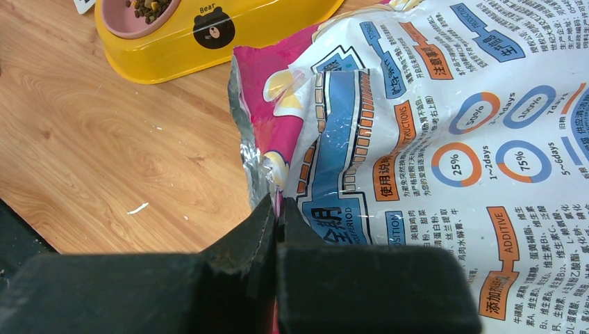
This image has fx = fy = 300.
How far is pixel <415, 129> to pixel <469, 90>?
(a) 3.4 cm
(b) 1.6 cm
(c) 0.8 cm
a

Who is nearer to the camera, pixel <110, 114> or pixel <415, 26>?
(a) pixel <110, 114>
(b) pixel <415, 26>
b

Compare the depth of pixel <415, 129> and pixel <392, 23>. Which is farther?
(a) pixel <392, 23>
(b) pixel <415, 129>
a

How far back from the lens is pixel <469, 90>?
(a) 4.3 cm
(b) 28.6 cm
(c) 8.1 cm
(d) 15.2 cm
d

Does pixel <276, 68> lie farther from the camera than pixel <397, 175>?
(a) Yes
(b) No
a

